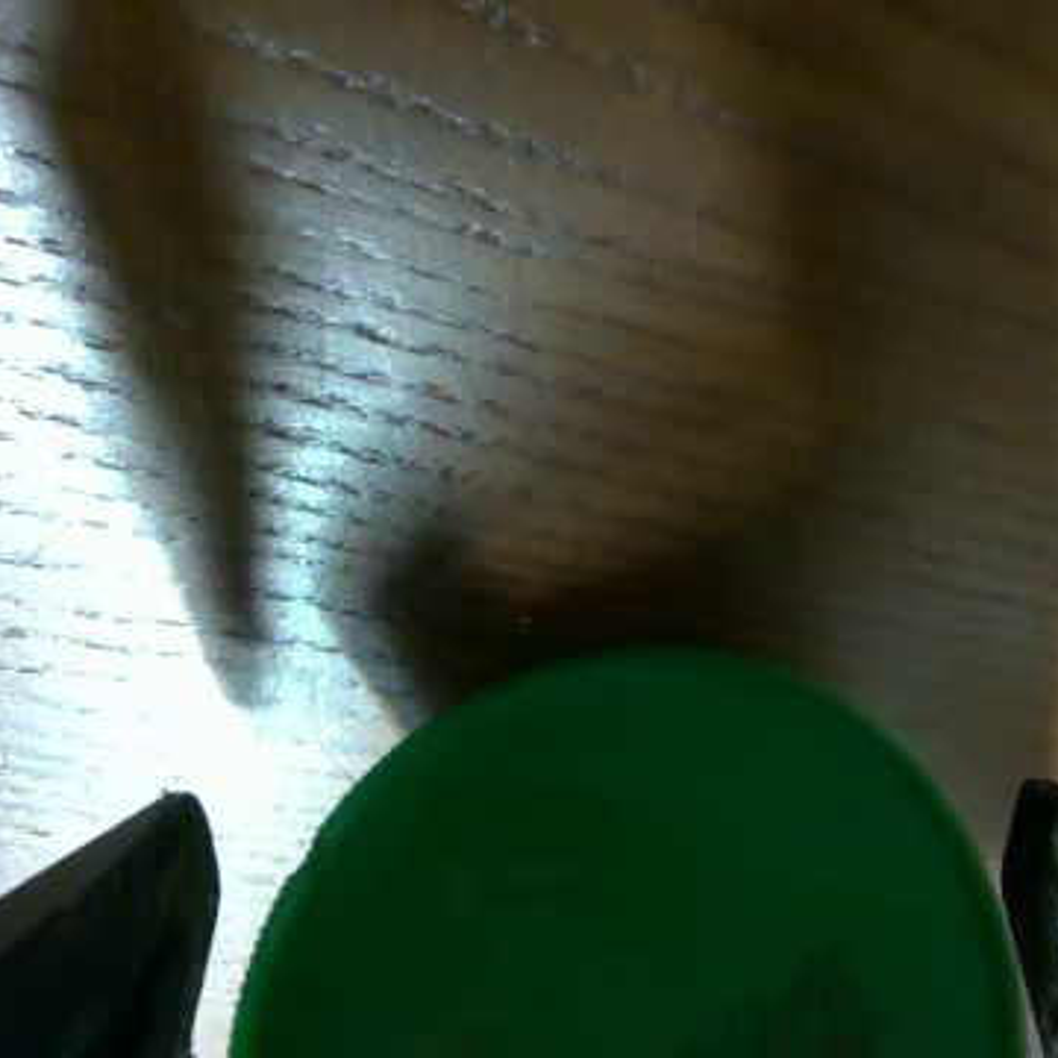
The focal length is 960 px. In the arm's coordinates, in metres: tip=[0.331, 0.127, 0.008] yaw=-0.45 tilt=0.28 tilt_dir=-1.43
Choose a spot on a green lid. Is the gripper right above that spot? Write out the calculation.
Green lid: pixel (645, 865)
Spot straight below the gripper: (565, 713)
Gap right in the picture ≈ 0.003 m
Gap up in the picture ≈ 0.012 m, ignoring height (the point only appears below the landing spot because of the viewpoint)
Picture right, in the arm's axes = (cos(yaw), sin(yaw)) = (cos(-0.45), sin(-0.45)) = (0.900, -0.435)
Picture up, in the arm's axes = (-sin(yaw), cos(yaw)) = (0.435, 0.900)
Move = gap right × picture right + gap up × picture up = 0.003 × (0.900, -0.435) + 0.012 × (0.435, 0.900) = (0.008, 0.009) m
New position = tip + move = (0.331, 0.127) + (0.008, 0.009) = (0.339, 0.136) m
Distance to move = √(0.008² + 0.009²) = 0.012 m
Lined up (within 0.02 m)? 0.012 < 0.02, so yes
